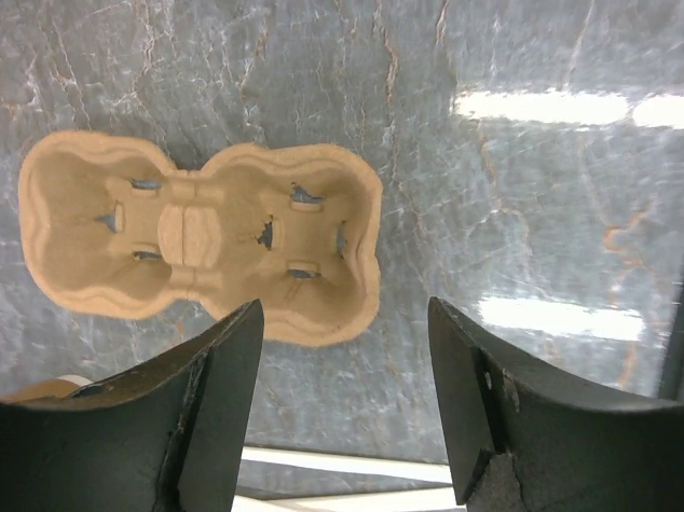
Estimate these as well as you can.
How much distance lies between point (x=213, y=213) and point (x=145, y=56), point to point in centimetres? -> Somewhere around 12.0 centimetres.
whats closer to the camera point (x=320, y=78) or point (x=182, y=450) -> The nearer one is point (x=182, y=450).
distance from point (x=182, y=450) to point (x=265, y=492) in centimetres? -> 25.4 centimetres
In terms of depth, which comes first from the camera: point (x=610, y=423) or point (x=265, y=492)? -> The closer one is point (x=610, y=423).
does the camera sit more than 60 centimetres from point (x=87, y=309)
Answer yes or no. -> No.
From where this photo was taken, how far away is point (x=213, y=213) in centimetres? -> 22.4 centimetres, roughly.
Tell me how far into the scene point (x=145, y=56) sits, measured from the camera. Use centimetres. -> Roughly 26.2 centimetres from the viewpoint.
